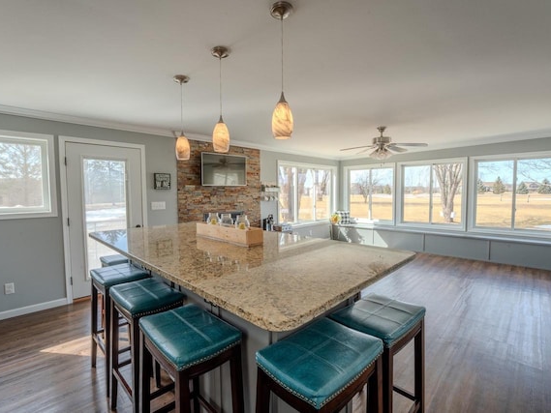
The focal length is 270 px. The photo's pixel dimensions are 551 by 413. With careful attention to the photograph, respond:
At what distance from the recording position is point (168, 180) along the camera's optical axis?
4214 millimetres

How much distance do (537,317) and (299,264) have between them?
3342mm

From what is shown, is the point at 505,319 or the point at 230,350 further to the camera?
the point at 505,319

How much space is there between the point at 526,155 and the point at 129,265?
6.73 m

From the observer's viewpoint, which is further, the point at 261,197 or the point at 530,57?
the point at 261,197

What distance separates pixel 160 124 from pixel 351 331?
3.66 meters

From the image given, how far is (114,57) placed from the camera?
1.95 meters

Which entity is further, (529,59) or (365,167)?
(365,167)

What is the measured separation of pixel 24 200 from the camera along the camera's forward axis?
3123 millimetres

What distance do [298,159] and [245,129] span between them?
98.8 inches

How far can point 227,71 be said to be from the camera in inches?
87.2

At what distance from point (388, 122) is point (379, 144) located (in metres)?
0.40

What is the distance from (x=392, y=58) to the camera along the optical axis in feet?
6.83

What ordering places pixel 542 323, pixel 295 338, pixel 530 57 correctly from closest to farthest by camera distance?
pixel 295 338 < pixel 530 57 < pixel 542 323

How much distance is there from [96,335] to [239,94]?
98.1 inches

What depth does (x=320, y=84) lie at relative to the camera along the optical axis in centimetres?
254

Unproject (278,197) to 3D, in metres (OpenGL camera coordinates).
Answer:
(0.06, 0.19, -6.09)

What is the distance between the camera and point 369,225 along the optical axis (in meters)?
7.23

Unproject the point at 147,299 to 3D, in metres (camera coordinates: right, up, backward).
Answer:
(-0.77, -0.56, -1.61)

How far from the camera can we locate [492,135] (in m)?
5.20

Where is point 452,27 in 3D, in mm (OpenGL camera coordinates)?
(1070, 1085, -1700)

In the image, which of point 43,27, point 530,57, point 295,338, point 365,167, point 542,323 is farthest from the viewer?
point 365,167

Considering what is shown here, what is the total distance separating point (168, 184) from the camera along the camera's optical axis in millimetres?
4198
